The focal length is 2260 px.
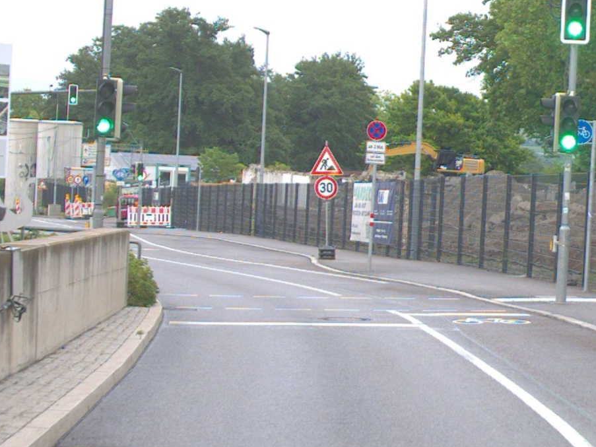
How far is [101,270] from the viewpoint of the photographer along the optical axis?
22.9 m

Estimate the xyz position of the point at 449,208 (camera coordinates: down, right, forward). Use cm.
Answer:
(-36, 381, 5700)

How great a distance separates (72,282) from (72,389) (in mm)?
3534

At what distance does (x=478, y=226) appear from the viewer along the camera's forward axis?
53.3 meters

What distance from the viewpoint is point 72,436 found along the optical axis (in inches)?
551

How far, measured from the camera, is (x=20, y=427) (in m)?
13.7

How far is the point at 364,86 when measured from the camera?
57.8m

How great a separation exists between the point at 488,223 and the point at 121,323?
2830cm

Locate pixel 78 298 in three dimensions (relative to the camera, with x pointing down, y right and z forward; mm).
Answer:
(677, -1982, 20539)

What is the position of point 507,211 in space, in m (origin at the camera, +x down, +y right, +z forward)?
(-0.27, 4.67, 50.29)

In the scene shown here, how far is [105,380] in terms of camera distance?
56.8ft

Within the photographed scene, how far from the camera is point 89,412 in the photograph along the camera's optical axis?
14903 millimetres

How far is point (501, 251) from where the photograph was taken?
166 ft

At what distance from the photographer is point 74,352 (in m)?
20.0

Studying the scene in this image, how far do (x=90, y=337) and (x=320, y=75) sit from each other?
119 feet

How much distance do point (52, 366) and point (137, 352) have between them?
7.95 feet

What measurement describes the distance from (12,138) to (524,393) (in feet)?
111
